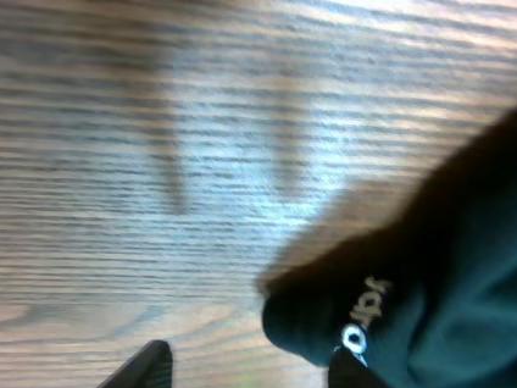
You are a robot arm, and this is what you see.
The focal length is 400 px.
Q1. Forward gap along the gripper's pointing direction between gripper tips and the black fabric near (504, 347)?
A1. 3 centimetres

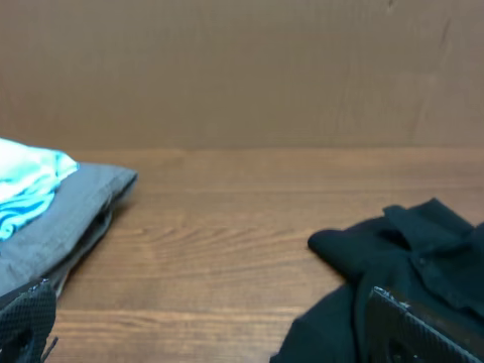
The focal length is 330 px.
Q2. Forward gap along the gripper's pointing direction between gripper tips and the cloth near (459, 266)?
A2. 18 centimetres

